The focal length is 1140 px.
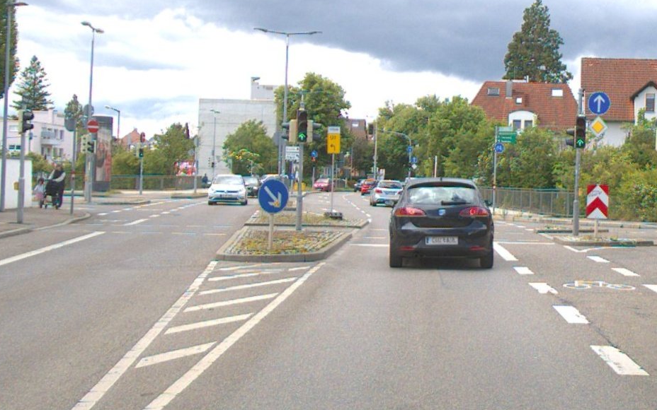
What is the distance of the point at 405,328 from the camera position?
11.3 m

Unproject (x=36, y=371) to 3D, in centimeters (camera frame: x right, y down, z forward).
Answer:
(-219, 120, 901)

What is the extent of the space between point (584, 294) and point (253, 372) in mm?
6922

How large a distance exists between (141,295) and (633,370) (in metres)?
7.41

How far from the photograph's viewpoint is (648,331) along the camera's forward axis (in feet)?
35.4

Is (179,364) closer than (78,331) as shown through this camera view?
Yes

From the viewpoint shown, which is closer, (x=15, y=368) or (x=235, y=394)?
(x=235, y=394)

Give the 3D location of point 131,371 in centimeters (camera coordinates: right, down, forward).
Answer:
(-149, 121, 902)

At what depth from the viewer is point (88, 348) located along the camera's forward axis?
10.2m

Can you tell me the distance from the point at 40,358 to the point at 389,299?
5.33 metres

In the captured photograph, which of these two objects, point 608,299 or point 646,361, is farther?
point 608,299

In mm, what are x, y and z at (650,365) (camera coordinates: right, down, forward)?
(2553, 1226, 8896)

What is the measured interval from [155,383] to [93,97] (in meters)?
50.9

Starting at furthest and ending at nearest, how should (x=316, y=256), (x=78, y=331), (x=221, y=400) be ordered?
(x=316, y=256) → (x=78, y=331) → (x=221, y=400)

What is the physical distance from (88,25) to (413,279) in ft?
140

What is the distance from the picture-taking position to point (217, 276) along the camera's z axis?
56.4 ft

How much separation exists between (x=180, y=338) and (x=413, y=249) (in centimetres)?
757

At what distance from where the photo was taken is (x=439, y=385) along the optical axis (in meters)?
8.14

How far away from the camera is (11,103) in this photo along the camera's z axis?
3631 cm

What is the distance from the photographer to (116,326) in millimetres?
11622

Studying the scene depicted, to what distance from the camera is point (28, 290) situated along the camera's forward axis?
1506 cm

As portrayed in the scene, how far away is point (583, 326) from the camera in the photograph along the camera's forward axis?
36.6 feet

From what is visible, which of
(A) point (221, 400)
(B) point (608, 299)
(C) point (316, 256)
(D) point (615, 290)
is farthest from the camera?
(C) point (316, 256)
